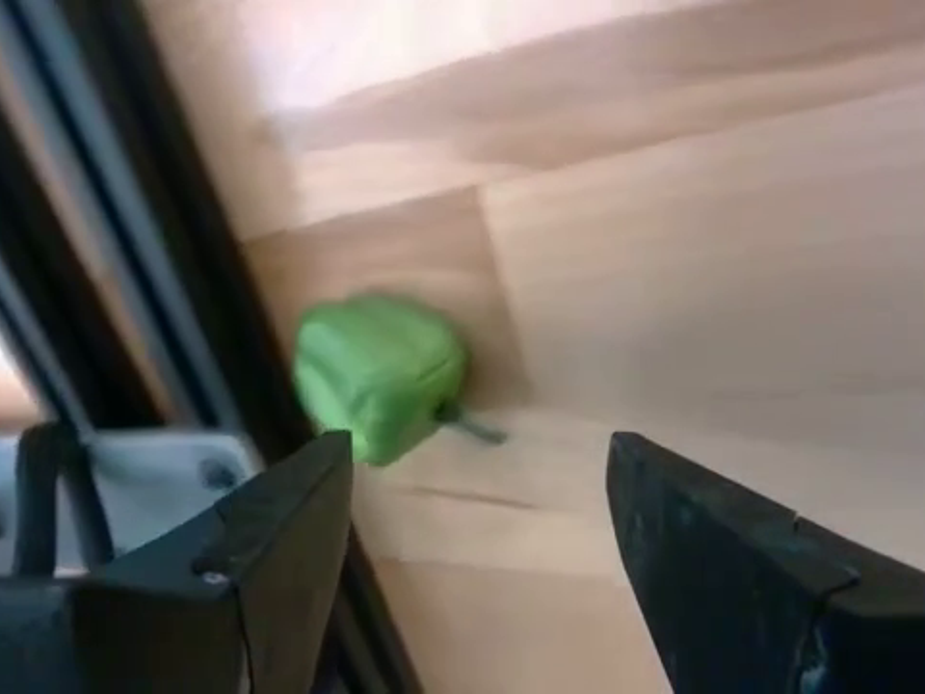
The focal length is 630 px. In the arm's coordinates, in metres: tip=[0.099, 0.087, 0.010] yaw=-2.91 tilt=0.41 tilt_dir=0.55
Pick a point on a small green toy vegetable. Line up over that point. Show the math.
Small green toy vegetable: at (382, 376)
Where the gripper would land: (515, 365)
Error right in the picture ≈ -0.024 m
Error up in the picture ≈ 0.004 m
Picture right, in the arm's axes = (cos(yaw), sin(yaw)) = (cos(-2.91), sin(-2.91)) = (-0.973, -0.230)
Picture up, in the arm's axes = (-sin(yaw), cos(yaw)) = (0.230, -0.973)
Move = error right × picture right + error up × picture up = -0.024 × (-0.973, -0.230) + 0.004 × (0.230, -0.973) = (0.024, 0.002) m
New position = tip + move = (0.099, 0.087) + (0.024, 0.002) = (0.123, 0.089) m
Distance to move = √(0.024² + 0.002²) = 0.024 m
Already lined up (within 0.02 m)? 0.024 ≥ 0.02, so no
